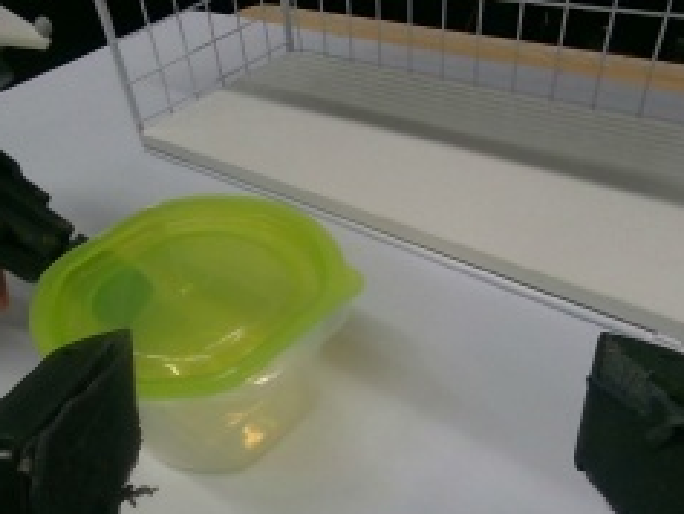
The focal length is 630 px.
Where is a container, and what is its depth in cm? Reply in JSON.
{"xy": [226, 281], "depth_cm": 23.7}
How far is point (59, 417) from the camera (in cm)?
7.3
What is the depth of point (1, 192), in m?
0.256
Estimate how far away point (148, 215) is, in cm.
24.3
